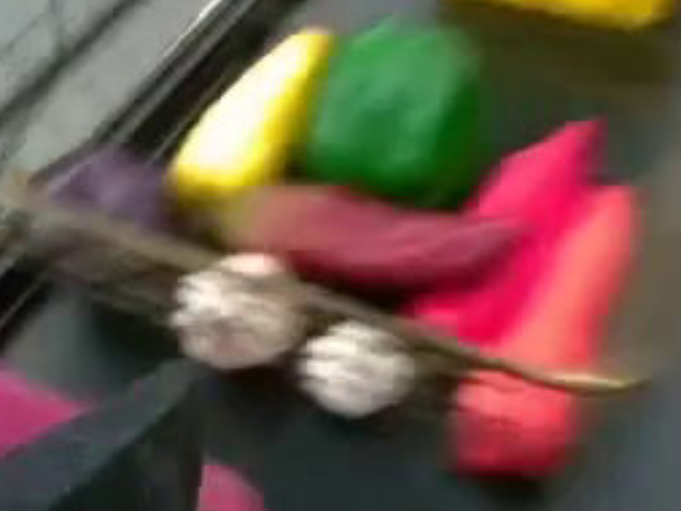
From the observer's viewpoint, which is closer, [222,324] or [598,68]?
[222,324]

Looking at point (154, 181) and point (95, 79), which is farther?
point (95, 79)

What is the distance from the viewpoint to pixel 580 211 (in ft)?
1.162

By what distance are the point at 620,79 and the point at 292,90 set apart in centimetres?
16.8

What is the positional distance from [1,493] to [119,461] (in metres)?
0.011

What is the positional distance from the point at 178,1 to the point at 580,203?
257 mm

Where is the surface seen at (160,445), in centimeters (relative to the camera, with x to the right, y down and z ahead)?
(-1.8, 1.9, 9.0)

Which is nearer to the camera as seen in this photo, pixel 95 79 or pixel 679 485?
pixel 679 485

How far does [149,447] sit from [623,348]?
0.933ft

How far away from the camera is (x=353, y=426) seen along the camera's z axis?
0.334 m

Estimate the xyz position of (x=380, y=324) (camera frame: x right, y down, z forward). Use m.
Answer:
(0.016, 0.026, 0.329)

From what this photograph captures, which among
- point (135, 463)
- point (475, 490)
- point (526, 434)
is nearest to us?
point (135, 463)

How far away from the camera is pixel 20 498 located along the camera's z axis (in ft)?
0.234

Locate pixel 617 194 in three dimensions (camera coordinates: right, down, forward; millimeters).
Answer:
(119, -26, 367)

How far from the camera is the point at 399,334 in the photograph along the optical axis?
327 millimetres

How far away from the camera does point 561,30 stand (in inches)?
18.32

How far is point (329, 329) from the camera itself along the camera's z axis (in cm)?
34.2

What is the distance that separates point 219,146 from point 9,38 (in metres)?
1.826

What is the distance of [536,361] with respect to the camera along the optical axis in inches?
11.91

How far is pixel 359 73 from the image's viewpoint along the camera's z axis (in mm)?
346

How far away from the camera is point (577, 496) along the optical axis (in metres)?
0.304

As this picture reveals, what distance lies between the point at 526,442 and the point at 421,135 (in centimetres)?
12.5

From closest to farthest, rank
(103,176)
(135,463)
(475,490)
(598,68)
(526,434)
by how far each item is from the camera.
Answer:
(135,463) → (526,434) → (475,490) → (103,176) → (598,68)
